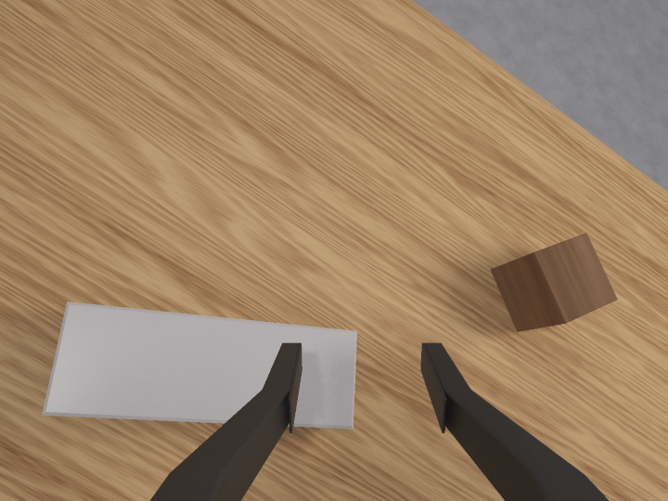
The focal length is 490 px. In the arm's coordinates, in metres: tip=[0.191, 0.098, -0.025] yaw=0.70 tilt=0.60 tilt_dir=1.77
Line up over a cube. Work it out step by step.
Cube: at (554, 285)
Going straight down, the gripper lands at: (320, 364)
Error right in the picture ≈ 0.110 m
Error up in the picture ≈ 0.037 m
Picture right, in the arm's axes = (cos(yaw), sin(yaw)) = (cos(0.70), sin(0.70)) = (0.765, 0.644)
Picture up, in the arm's axes = (-sin(yaw), cos(yaw)) = (-0.644, 0.765)
Move = error right · picture right + error up · picture up = 0.110 · (0.765, 0.644) + 0.037 · (-0.644, 0.765) = (0.060, 0.099) m
Goal = tip + move = (0.191, 0.098) + (0.060, 0.099) = (0.251, 0.197) m
Distance to move = √(0.060² + 0.099²) = 0.116 m
Lined up before the move (within 0.02 m)? 0.116 ≥ 0.02, so no
